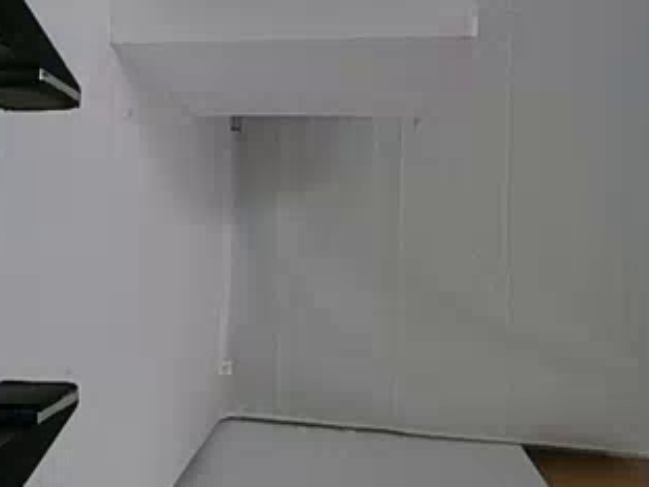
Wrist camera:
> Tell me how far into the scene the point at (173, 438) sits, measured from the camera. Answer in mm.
739 millimeters.
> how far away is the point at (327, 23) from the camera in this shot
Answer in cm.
47.3 centimeters.
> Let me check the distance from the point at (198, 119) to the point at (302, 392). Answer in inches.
25.0 inches.
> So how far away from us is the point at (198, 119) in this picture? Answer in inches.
31.5 inches.
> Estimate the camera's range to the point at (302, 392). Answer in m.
1.026 meters.
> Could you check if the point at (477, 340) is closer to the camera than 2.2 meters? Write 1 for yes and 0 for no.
1
